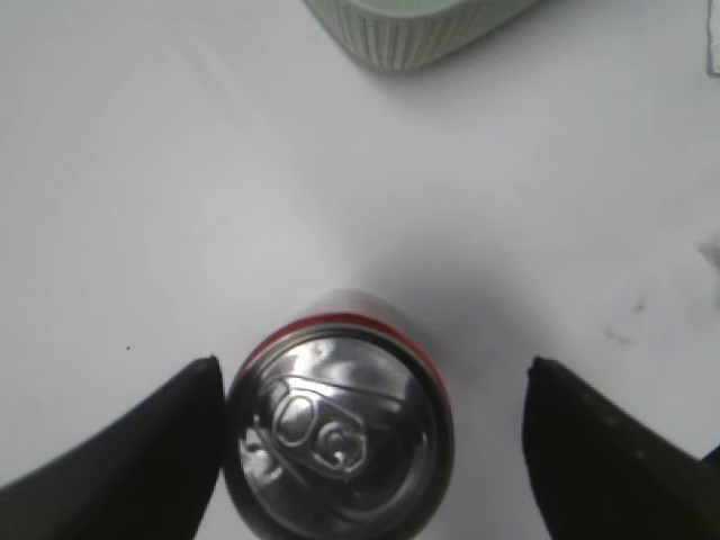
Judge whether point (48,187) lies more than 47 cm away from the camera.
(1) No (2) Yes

1

